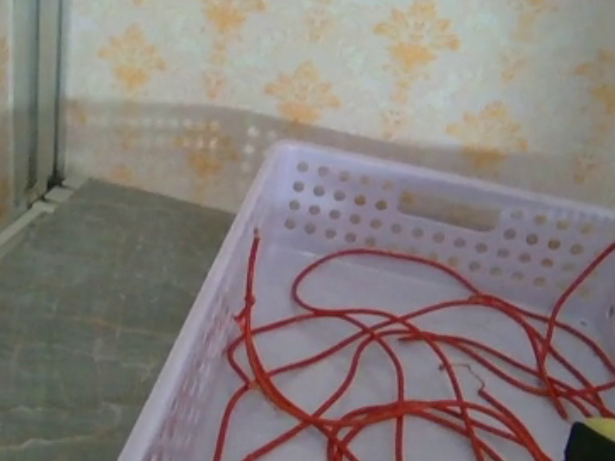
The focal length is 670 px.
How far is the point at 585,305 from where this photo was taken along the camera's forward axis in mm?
487

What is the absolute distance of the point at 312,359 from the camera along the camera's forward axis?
38.9 centimetres

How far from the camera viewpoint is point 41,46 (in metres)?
0.512

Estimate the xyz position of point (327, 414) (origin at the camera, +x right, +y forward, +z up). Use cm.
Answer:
(1.0, 35.6, -9.6)

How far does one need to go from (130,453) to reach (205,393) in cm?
11.4

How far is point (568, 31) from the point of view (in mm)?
478

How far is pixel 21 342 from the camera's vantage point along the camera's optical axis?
1.173 ft

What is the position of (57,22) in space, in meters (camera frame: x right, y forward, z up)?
(-0.202, 0.515, 0.168)

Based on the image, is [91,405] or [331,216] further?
[331,216]

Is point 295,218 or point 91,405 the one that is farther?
point 295,218

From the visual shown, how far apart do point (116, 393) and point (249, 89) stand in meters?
0.278

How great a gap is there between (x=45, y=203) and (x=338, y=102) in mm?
248

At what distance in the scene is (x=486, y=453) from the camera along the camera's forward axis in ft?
1.172

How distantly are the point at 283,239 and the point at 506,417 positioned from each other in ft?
0.632

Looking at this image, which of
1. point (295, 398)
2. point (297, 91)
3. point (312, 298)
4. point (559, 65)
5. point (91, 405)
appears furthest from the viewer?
point (297, 91)

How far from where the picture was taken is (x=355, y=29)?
0.498 meters

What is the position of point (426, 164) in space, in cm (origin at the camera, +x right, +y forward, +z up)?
(9.0, 53.2, 5.2)

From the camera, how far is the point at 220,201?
574mm

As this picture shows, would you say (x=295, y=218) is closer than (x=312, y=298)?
No

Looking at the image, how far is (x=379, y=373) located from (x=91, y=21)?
35.7cm

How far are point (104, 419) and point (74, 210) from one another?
0.218 m

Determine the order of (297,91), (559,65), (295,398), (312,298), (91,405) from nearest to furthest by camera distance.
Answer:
(91,405), (295,398), (312,298), (559,65), (297,91)

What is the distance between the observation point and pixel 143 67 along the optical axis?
53.5 cm
